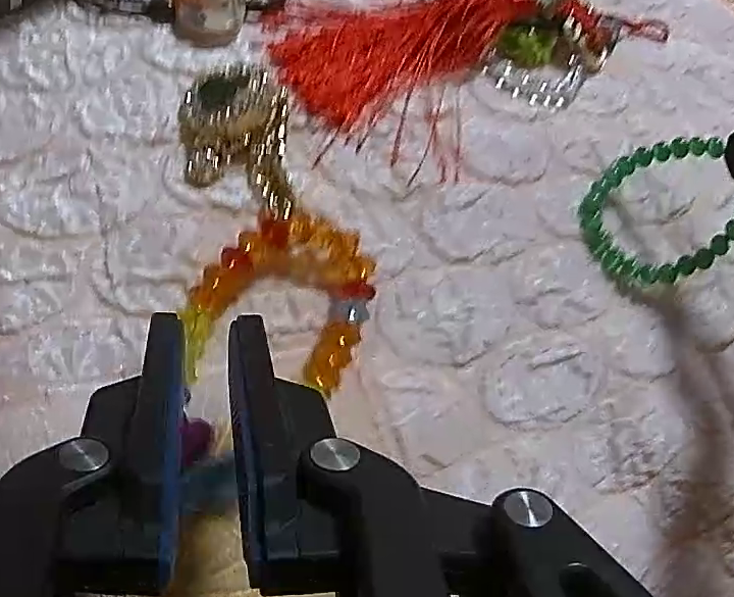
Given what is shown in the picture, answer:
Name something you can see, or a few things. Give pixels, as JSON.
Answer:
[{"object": "black cord pendant", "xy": [198, 4]}]

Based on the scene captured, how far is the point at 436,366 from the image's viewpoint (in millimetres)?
165

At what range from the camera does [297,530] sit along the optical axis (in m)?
0.074

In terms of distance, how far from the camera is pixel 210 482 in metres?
0.128

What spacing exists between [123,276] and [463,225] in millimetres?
101

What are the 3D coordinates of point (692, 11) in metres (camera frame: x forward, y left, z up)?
(0.353, -0.233, 0.173)

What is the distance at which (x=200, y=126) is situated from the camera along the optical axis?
0.171 metres

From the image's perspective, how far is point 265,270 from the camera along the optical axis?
16.0 centimetres

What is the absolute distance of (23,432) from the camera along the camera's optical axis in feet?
0.396

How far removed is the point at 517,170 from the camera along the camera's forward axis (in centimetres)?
21.1

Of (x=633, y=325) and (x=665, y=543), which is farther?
(x=633, y=325)

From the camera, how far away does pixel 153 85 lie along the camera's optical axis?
17.5cm

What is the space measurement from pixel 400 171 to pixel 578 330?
0.075 m

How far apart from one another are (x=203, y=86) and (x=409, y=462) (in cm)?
12.2

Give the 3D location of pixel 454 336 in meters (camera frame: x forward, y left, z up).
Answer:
(0.172, -0.024, -0.011)

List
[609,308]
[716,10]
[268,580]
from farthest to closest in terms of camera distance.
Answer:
[716,10] → [609,308] → [268,580]

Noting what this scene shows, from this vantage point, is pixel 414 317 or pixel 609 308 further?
pixel 609 308

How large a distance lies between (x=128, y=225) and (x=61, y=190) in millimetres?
21
